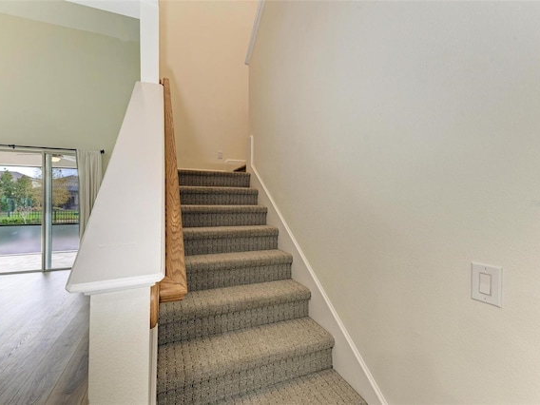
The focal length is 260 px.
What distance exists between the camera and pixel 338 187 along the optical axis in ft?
4.64

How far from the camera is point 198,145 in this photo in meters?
3.71

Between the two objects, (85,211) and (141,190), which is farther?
(85,211)

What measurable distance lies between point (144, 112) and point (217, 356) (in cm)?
118

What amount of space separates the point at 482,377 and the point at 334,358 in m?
0.73

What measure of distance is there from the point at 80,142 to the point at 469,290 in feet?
18.5

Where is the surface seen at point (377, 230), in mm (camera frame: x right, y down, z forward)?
(468, 123, 1170)

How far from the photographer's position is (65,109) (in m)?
4.50

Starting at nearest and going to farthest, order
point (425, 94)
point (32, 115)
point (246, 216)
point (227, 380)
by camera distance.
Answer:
point (425, 94)
point (227, 380)
point (246, 216)
point (32, 115)

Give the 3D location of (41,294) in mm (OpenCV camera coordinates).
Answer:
(-3001, 1202, 3344)

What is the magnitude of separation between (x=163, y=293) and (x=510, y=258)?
0.93 meters

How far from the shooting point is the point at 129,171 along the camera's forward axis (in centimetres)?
85

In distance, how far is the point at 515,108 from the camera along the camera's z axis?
734mm

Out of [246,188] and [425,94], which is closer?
[425,94]

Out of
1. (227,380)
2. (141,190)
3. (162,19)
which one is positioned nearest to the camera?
(141,190)

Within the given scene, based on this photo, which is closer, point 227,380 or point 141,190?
point 141,190

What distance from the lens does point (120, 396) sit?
22.4 inches

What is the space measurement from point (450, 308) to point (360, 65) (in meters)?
1.09

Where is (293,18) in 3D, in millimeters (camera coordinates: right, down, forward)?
(161, -1307, 1883)

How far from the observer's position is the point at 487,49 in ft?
2.61

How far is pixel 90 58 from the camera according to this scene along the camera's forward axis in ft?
15.1

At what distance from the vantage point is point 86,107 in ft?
15.1

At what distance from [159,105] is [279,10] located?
1.43m
